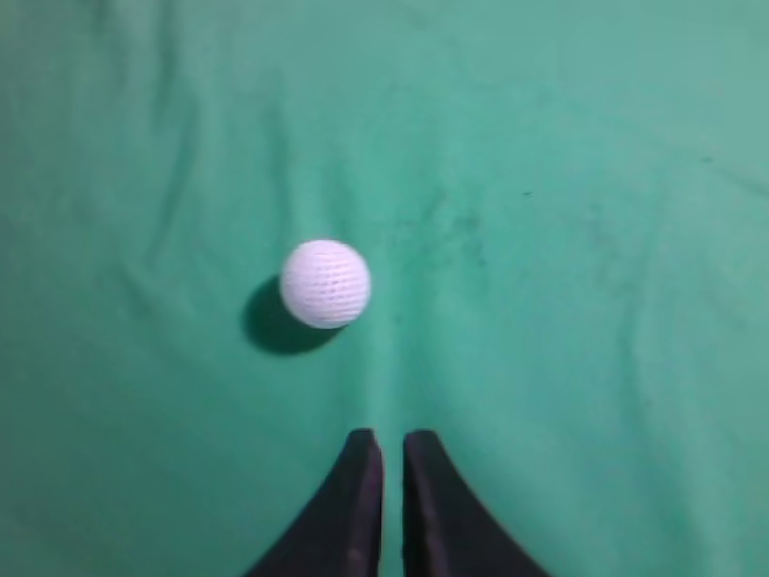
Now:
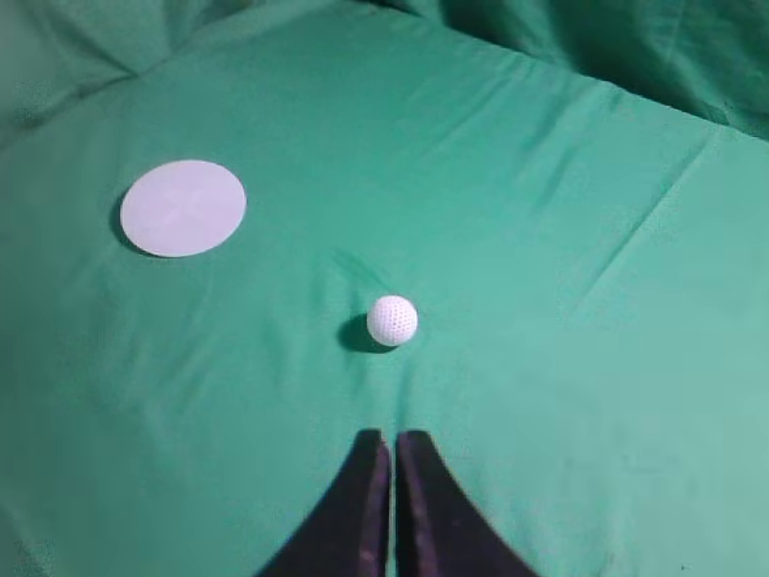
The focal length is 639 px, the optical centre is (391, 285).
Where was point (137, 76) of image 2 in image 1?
out of view
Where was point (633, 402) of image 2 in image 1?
[464, 20]
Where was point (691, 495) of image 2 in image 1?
[526, 123]
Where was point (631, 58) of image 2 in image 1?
out of view
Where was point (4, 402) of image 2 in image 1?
out of view
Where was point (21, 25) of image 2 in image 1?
out of view
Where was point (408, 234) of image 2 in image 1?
out of view
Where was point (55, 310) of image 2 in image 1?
out of view
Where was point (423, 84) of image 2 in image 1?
out of view
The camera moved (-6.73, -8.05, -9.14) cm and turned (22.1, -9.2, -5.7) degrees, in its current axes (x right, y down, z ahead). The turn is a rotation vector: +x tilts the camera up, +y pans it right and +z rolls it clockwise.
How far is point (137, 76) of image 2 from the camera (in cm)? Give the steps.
In image 1: out of view, so can't triangulate
Estimated depth ≈ 80.9 cm
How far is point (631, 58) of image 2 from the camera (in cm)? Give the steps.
In image 1: out of view, so can't triangulate
Estimated depth ≈ 70.0 cm
